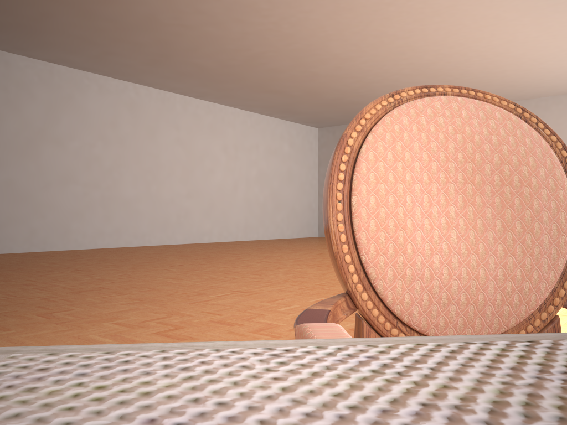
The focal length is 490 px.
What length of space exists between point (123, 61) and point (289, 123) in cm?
736

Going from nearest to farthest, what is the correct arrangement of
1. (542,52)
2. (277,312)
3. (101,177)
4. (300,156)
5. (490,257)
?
(490,257) → (277,312) → (542,52) → (101,177) → (300,156)

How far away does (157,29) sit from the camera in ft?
28.0

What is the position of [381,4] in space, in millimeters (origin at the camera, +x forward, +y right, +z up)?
(7542, 1510, 3294)

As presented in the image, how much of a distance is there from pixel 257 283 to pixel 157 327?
2.24m

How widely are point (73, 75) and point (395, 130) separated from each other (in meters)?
11.6

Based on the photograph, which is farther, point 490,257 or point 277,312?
point 277,312

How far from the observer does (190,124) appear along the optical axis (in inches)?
527

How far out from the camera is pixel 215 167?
14.1m

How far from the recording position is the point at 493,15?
7973 millimetres

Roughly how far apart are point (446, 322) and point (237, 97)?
1325 cm

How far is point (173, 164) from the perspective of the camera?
42.5 ft

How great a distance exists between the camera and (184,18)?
8.09m

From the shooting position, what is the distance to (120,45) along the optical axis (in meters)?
9.34

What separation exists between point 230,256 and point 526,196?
8.51 metres

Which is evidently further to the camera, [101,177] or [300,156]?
[300,156]

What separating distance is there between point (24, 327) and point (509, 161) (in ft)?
10.9

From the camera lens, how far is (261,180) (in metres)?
15.7

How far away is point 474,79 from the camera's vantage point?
11653mm

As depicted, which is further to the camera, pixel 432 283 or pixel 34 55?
pixel 34 55

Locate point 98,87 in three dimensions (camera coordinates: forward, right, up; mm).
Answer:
(11270, -4251, 3003)

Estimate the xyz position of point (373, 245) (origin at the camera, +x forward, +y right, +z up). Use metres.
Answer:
(0.66, 0.12, -0.04)

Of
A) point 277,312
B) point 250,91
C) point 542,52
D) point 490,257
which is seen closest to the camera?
point 490,257
